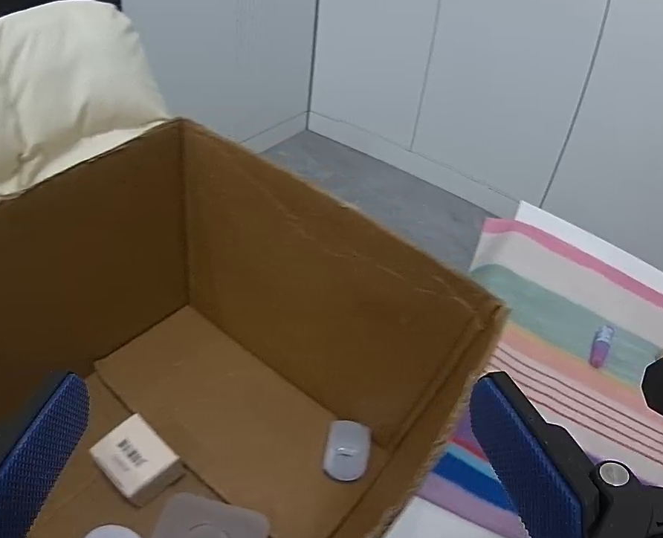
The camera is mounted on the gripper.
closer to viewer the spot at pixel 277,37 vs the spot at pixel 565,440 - The spot at pixel 565,440.
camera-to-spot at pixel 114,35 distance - 419mm.
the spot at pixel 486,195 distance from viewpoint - 1398mm.
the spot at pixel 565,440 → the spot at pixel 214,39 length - 1241mm.
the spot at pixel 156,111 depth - 471mm.
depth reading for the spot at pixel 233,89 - 1249mm.
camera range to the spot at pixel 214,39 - 1080mm.
